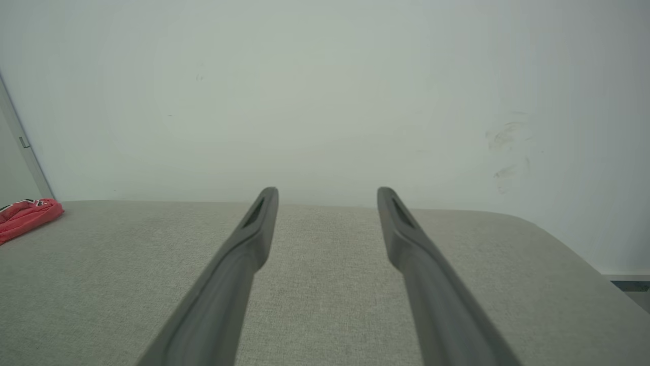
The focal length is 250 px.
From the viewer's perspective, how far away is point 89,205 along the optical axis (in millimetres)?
522

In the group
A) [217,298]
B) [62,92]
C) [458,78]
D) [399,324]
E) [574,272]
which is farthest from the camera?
[62,92]

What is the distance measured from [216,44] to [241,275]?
0.65 metres

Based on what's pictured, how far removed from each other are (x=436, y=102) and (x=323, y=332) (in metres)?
0.53

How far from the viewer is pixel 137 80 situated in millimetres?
630

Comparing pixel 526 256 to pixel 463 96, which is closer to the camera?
pixel 526 256

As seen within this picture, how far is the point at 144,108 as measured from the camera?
657 mm

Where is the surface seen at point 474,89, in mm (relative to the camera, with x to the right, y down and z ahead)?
(335, -202, 545)

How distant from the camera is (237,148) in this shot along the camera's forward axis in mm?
664

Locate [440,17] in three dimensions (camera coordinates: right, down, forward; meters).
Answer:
(0.241, -0.339, 0.504)

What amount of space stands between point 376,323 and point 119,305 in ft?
0.92

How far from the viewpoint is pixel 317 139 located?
0.63m

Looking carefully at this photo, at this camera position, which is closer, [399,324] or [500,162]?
[399,324]

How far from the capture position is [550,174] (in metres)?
0.59

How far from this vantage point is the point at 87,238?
0.39 metres

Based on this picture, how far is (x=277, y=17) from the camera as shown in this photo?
1.776 feet

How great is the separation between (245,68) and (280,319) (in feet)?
1.81
